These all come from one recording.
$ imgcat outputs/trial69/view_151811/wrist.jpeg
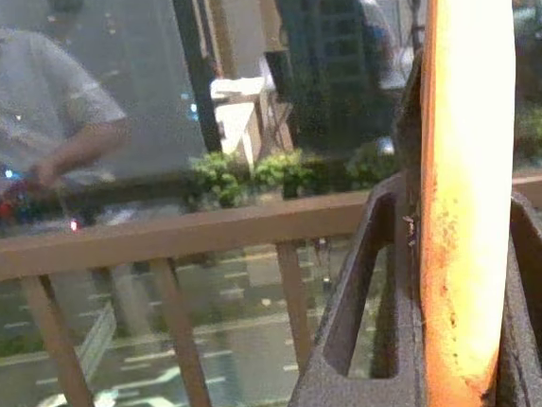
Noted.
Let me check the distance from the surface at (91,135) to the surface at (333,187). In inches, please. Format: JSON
{"estimate_in": 10.1}
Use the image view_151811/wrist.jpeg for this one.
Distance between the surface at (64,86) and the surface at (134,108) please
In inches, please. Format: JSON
{"estimate_in": 2.7}
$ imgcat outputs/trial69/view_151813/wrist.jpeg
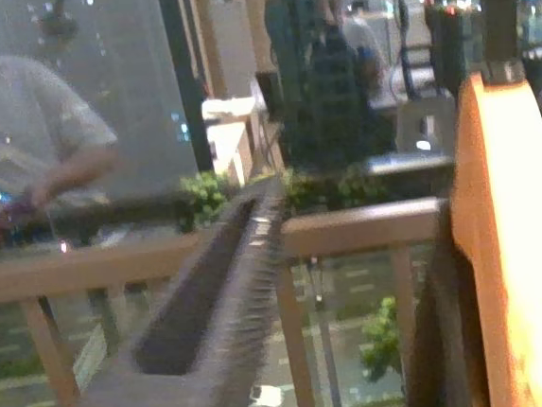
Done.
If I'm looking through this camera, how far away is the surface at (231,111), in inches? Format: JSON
{"estimate_in": 26.5}
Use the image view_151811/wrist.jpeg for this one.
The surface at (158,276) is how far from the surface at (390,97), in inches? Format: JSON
{"estimate_in": 12.0}
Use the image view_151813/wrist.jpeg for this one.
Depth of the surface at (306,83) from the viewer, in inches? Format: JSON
{"estimate_in": 26.0}
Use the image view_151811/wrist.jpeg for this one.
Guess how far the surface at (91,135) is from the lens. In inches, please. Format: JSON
{"estimate_in": 26.8}
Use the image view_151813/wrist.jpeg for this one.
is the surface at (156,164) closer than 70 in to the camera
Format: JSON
{"estimate": true}
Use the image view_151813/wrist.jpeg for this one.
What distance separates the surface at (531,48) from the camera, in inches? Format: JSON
{"estimate_in": 25.1}
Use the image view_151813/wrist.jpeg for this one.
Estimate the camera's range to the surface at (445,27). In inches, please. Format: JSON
{"estimate_in": 25.0}
